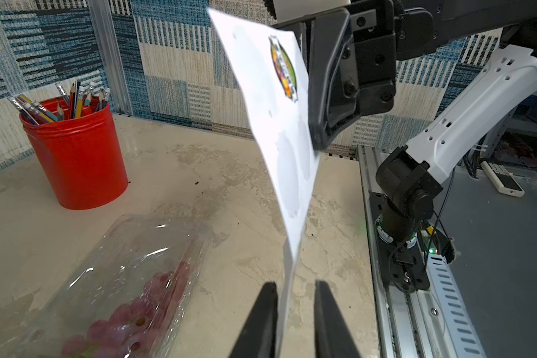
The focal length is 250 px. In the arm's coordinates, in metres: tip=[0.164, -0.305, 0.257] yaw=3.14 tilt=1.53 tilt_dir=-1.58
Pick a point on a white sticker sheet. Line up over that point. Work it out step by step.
White sticker sheet: pixel (261, 49)
Going straight down, the gripper lands at: (298, 294)
Offset right in the image: about -0.017 m
Offset up in the image: about 0.023 m
Image right, in the arm's axes = (cos(yaw), sin(yaw)) = (cos(3.14), sin(3.14)) = (-1.000, 0.002)
Image up, in the arm's axes = (-sin(yaw), cos(yaw)) = (-0.002, -1.000)
Move = offset right * image right + offset up * image up = -0.017 * (-1.000, 0.002) + 0.023 * (-0.002, -1.000) = (0.017, -0.023) m
Target = tip + move = (0.164, -0.305) + (0.017, -0.023) = (0.181, -0.328) m
Distance to move = sqrt(0.017^2 + (-0.023)^2) = 0.029 m
Already lined up (within 0.02 m)? 0.029 >= 0.02, so no
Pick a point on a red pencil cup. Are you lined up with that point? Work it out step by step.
Red pencil cup: pixel (75, 146)
Going straight down, the gripper lands at: (298, 294)
Offset right in the image: about -0.328 m
Offset up in the image: about 0.278 m
Image right, in the arm's axes = (cos(yaw), sin(yaw)) = (cos(3.14), sin(3.14)) = (-1.000, 0.002)
Image up, in the arm's axes = (-sin(yaw), cos(yaw)) = (-0.002, -1.000)
Move = offset right * image right + offset up * image up = -0.328 * (-1.000, 0.002) + 0.278 * (-0.002, -1.000) = (0.327, -0.279) m
Target = tip + move = (0.164, -0.305) + (0.327, -0.279) = (0.491, -0.584) m
Distance to move = sqrt(0.327^2 + (-0.279)^2) = 0.430 m
Lined up (within 0.02 m)? 0.430 >= 0.02, so no
